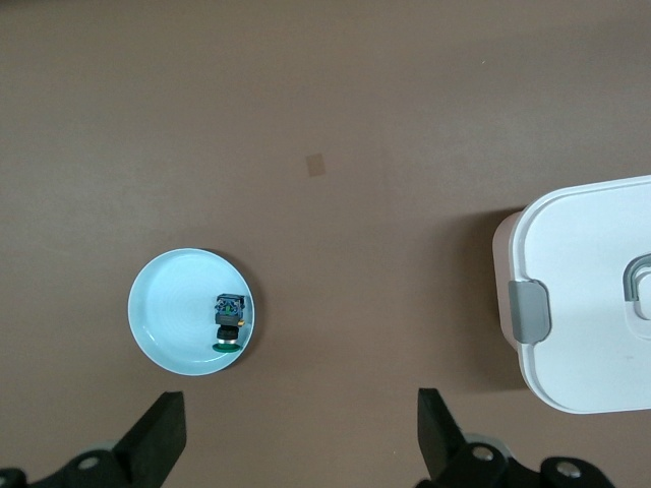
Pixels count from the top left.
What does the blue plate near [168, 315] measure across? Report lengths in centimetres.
It's about 18.3 centimetres across.

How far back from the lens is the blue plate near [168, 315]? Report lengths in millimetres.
Its depth is about 579 millimetres.

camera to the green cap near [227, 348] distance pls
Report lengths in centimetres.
Estimated at 54.6 centimetres.

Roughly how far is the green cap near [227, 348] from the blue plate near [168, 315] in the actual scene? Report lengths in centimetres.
Around 10.9 centimetres, point to point.

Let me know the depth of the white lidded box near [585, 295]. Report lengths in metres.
Roughly 0.391 metres from the viewpoint.

